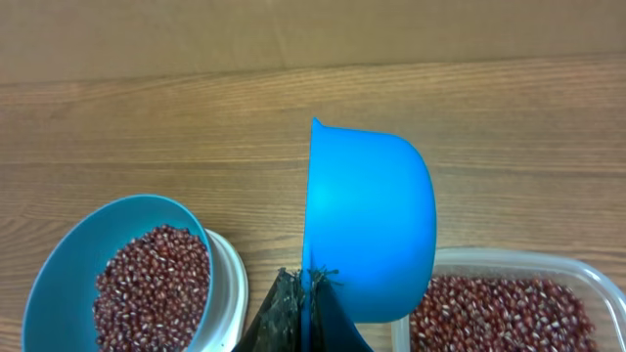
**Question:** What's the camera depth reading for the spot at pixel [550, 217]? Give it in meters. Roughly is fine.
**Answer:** 0.32

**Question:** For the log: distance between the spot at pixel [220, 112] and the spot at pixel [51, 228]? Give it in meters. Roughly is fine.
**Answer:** 0.27

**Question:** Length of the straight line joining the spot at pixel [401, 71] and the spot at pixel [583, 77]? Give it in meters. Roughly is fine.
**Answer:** 0.21

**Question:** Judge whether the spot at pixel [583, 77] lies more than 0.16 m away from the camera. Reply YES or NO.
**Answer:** YES

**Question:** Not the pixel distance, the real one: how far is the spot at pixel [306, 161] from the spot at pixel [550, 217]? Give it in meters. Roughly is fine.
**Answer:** 0.27

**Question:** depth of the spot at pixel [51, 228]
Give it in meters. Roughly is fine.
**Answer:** 0.42

